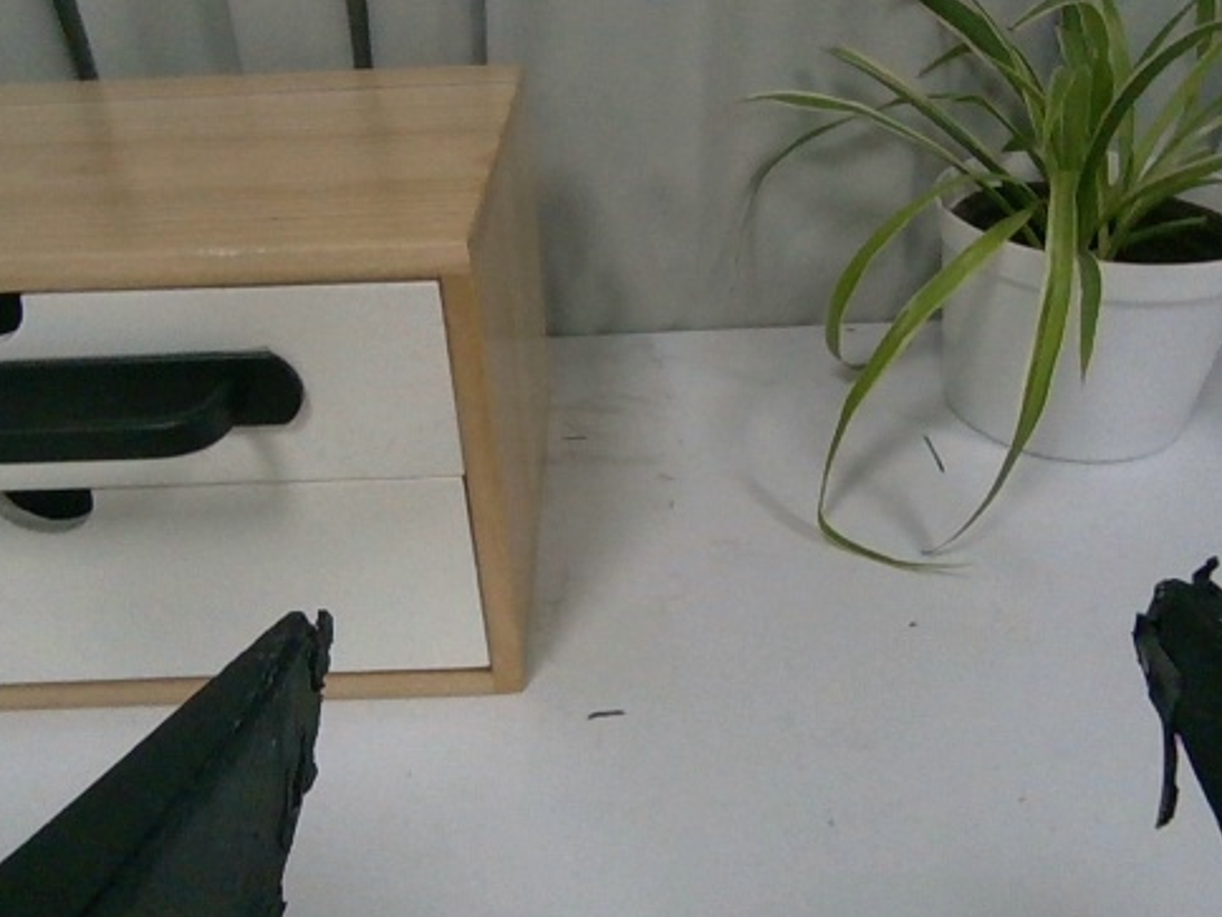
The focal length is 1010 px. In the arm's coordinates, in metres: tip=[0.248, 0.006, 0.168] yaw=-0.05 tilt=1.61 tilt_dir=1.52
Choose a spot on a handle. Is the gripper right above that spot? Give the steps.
Handle: at (56, 410)
Going straight down, the gripper lands: below the image
Gap right in the image: about -0.193 m
Gap up in the image: about 0.207 m
Image right, in the arm's axes = (cos(yaw), sin(yaw)) = (cos(-0.05), sin(-0.05)) = (0.999, -0.050)
Image up, in the arm's axes = (-sin(yaw), cos(yaw)) = (0.050, 0.999)
Move = gap right * image right + gap up * image up = -0.193 * (0.999, -0.050) + 0.207 * (0.050, 0.999) = (-0.182, 0.216) m
Goal = tip + move = (0.248, 0.006) + (-0.182, 0.216) = (0.066, 0.222) m
Distance to move = sqrt((-0.182)^2 + 0.216^2) = 0.282 m
Lined up (within 0.02 m)? 0.282 >= 0.02, so no
